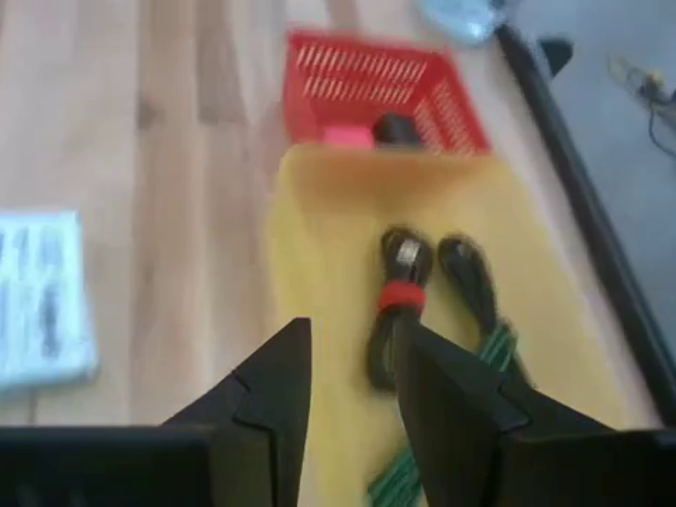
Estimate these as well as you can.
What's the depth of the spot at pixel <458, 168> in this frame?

0.342 m.

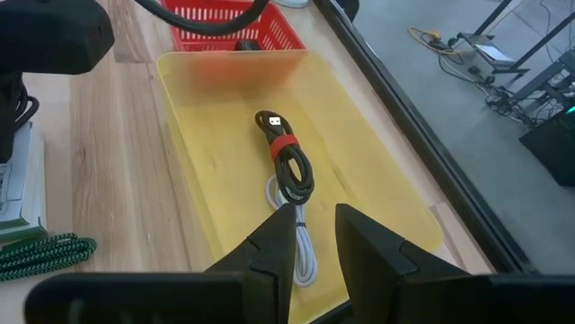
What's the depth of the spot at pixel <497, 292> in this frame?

0.036 m.

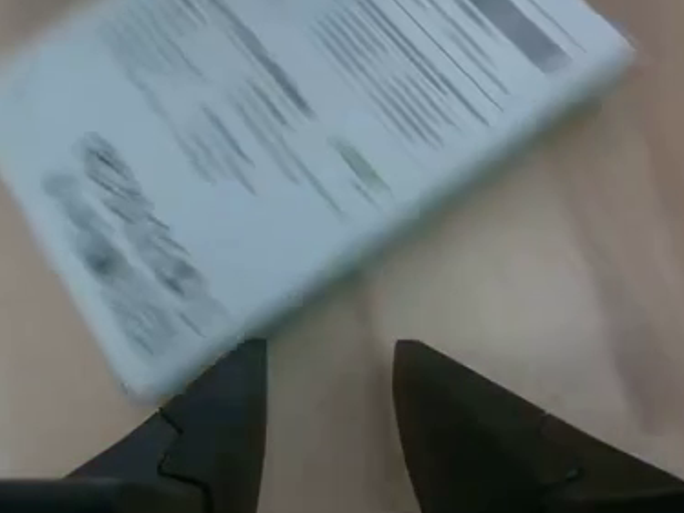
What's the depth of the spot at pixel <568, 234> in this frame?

0.127 m.

